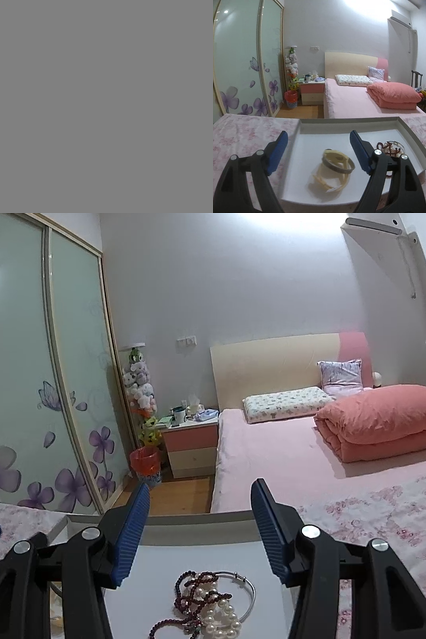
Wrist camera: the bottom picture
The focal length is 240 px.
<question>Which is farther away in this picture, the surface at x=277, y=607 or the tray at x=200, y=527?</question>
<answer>the tray at x=200, y=527</answer>
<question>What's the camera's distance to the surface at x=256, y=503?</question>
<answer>0.11 m</answer>
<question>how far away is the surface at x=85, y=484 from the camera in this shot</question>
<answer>1.48 m</answer>
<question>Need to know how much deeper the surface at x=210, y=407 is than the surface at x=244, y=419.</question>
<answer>0.38 m</answer>
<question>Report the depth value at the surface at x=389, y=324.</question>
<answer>1.81 m</answer>
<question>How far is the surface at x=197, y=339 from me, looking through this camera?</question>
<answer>2.02 m</answer>
